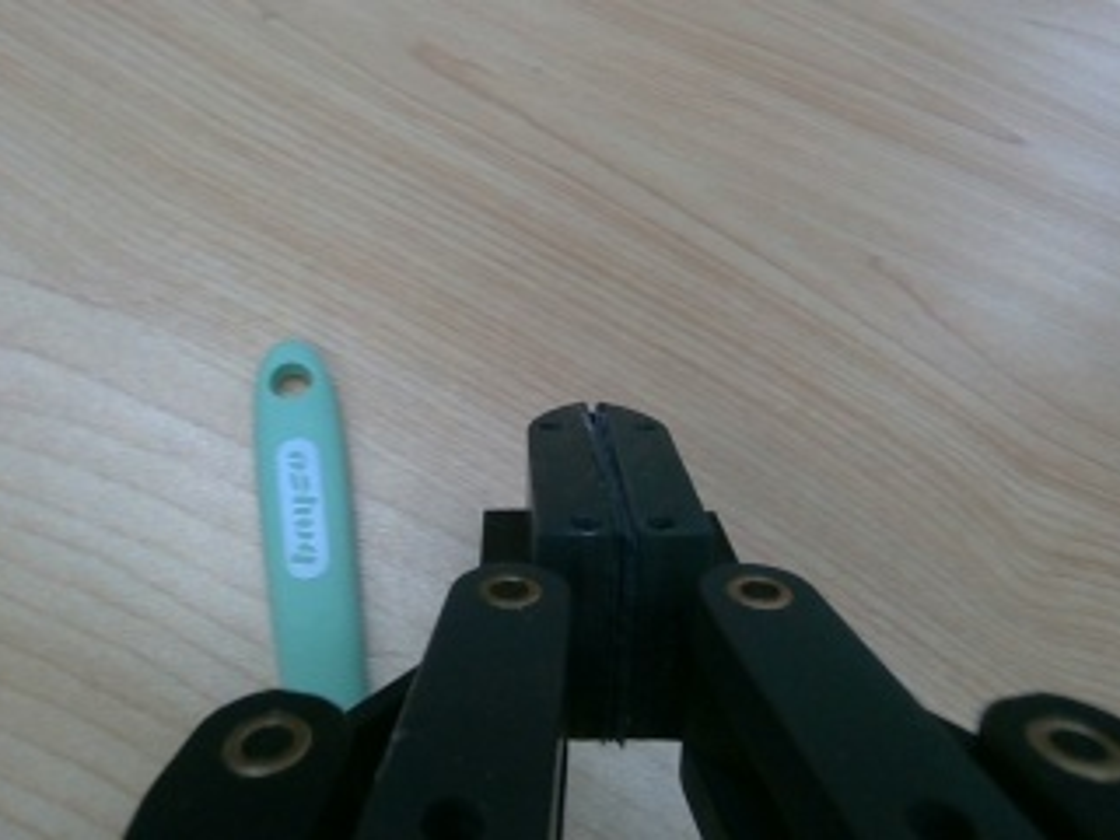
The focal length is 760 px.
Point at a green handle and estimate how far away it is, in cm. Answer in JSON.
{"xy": [299, 425], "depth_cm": 13.6}
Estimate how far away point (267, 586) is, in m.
0.127
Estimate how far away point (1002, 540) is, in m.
0.148
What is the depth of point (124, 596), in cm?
12.7
